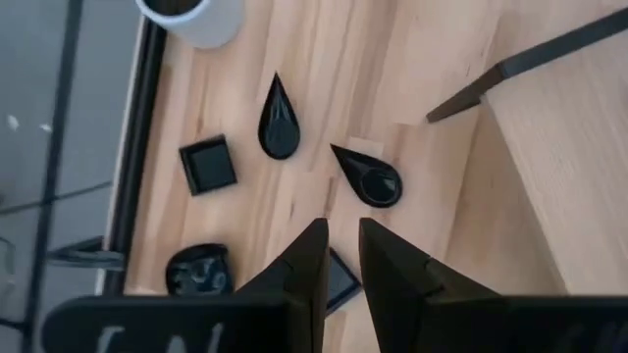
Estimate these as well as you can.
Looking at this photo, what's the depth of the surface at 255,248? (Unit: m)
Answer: Measured from the camera, the surface at 255,248 is 0.392m away.
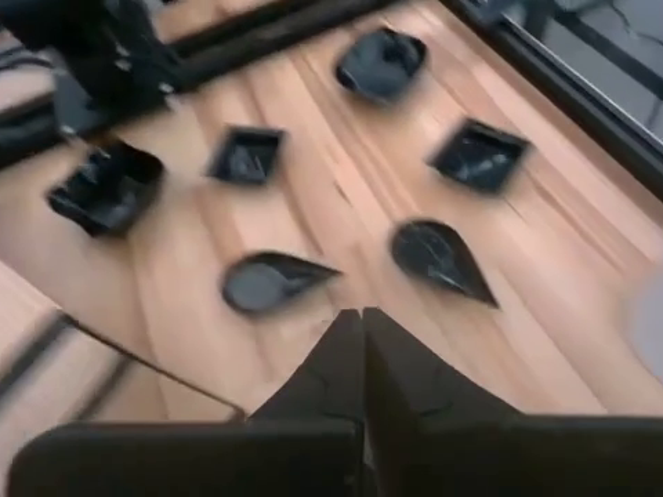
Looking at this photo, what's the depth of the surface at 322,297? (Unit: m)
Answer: Measured from the camera, the surface at 322,297 is 0.332m away.
